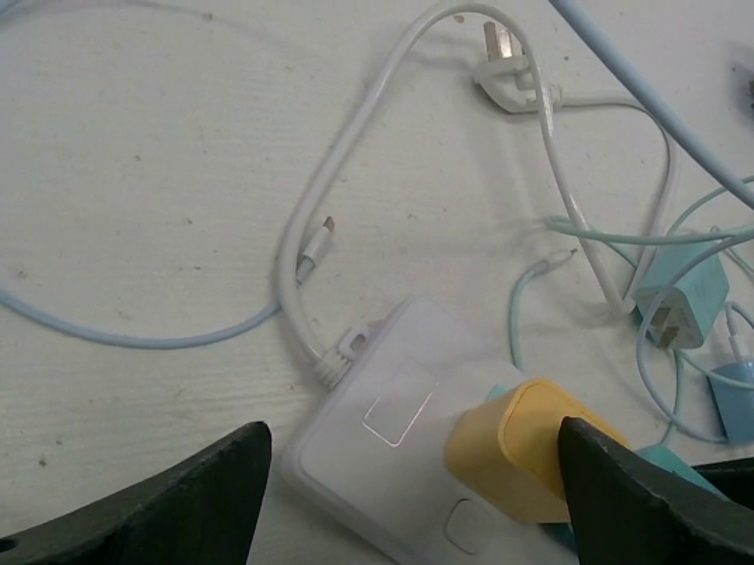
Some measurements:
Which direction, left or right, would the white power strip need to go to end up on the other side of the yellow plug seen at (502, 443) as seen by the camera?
right
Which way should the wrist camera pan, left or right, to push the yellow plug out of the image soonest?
left
